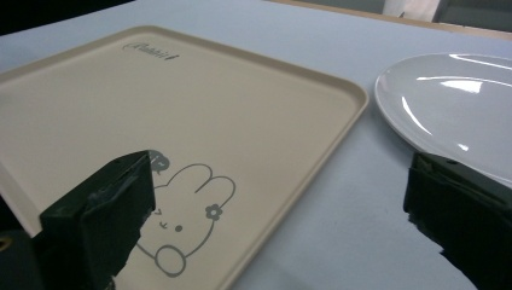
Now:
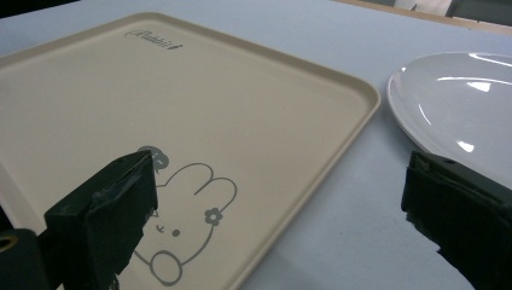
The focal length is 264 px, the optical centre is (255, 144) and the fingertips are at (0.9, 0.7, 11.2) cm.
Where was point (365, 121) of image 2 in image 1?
[354, 119]
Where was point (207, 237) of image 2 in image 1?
[208, 231]
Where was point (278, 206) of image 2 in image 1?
[274, 200]
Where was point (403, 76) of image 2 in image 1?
[389, 77]
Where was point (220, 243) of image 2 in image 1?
[220, 236]
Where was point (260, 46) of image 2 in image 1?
[253, 53]
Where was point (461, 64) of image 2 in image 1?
[443, 64]
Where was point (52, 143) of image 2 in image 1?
[54, 148]
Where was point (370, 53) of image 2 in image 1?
[358, 57]
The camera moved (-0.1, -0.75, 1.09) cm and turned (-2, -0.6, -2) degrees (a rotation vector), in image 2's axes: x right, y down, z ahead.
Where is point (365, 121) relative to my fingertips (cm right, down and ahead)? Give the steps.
In image 1: (354, 119)
Lens distortion: small
With the camera's turn undone = (354, 119) rotated by (2, 0.6, 2) degrees = (359, 113)
Disparity in y = 113 - 121 = -8 px, too small to triangulate
Depth ~ 21.1 cm
Right of the camera = (x - centre x) * depth / focal length = (365 - 255) * 21.1 / 264 = 8.8 cm
Down from the camera = (y - centre y) * depth / focal length = (121 - 144) * 21.1 / 264 = -1.8 cm
Offset = (right, down, depth) - fingertips = (8.8, -1.8, 21.1) - (0.9, 0.7, 11.2) = (7.9, -2.5, 9.9) cm
Between the fingers? no
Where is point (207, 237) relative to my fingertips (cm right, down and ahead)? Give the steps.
In image 1: (208, 231)
Lens distortion: small
With the camera's turn undone = (208, 231) rotated by (2, 0.6, 2) degrees = (209, 219)
Disparity in y = 219 - 237 = -18 px
Pixels from centre = 219 - 144 = 75 px
Depth = (focal length * move down - pixels from centre * move ahead) / disparity = (264 * (-0.75) - 75 * 1.09) / (-18) = (-198 - 81.75) / (-18) = -279.75 / (-18) = 15.5 cm
Right of the camera = (x - centre x) * depth / focal length = (207 - 255) * 15.5 / 264 = -2.8 cm
Down from the camera = (y - centre y) * depth / focal length = (237 - 144) * 15.5 / 264 = 5.5 cm
Offset = (right, down, depth) - fingertips = (-2.8, 5.5, 15.5) - (0.9, 0.7, 11.2) = (-3.7, 4.8, 4.3) cm
Between the fingers? no
